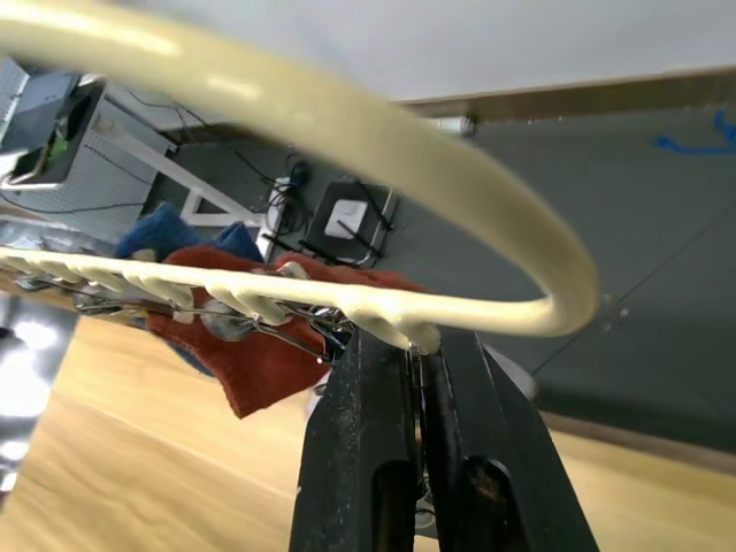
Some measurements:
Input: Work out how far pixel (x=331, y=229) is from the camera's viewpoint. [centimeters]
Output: 124.7
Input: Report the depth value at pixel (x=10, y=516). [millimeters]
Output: 542
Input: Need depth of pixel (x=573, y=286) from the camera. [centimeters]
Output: 6.1
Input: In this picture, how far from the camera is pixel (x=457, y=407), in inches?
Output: 2.5
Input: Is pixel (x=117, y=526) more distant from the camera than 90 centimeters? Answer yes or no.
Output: no
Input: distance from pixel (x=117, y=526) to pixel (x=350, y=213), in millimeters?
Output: 913
